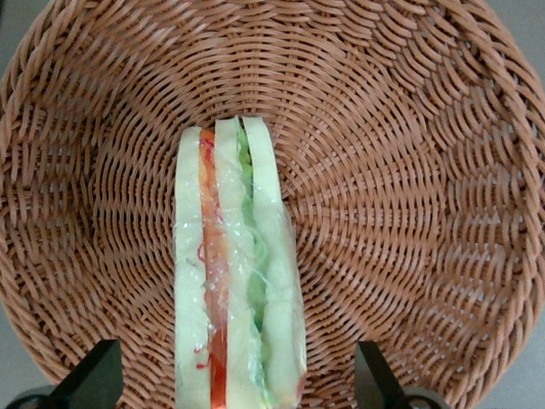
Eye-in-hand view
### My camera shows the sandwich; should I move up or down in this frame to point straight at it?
up

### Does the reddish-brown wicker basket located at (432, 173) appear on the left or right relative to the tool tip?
right

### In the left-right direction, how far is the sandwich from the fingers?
left: 0.3 cm

